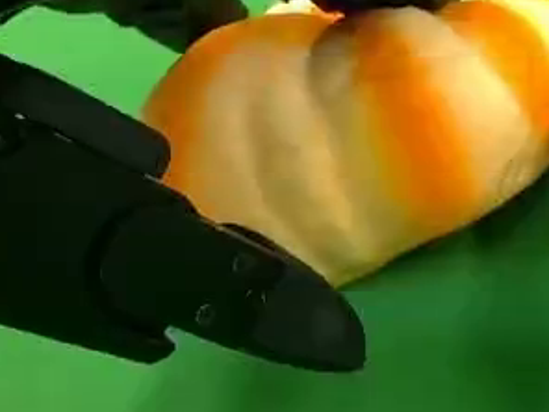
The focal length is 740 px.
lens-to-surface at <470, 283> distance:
14.4 centimetres.
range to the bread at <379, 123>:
12.5 centimetres.
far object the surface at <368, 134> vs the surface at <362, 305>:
The surface at <362, 305>.
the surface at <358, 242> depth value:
13.5 centimetres.
